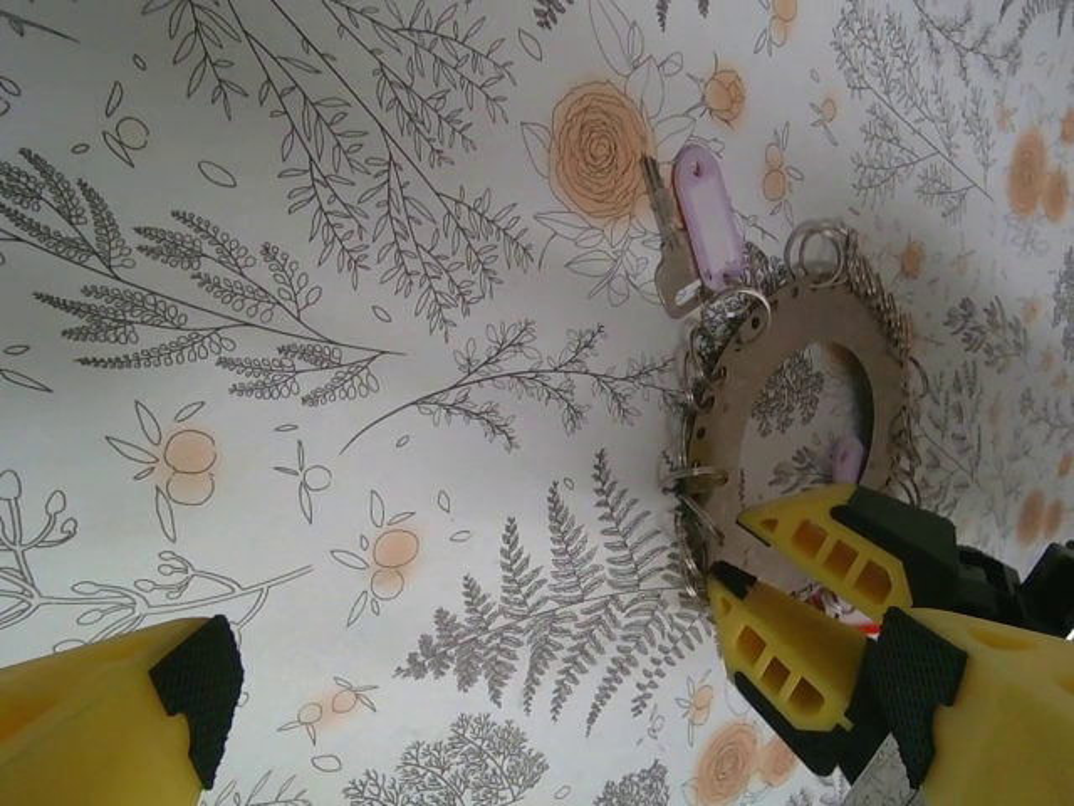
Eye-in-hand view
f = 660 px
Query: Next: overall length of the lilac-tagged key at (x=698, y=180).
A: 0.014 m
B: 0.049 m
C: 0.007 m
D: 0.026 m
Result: B
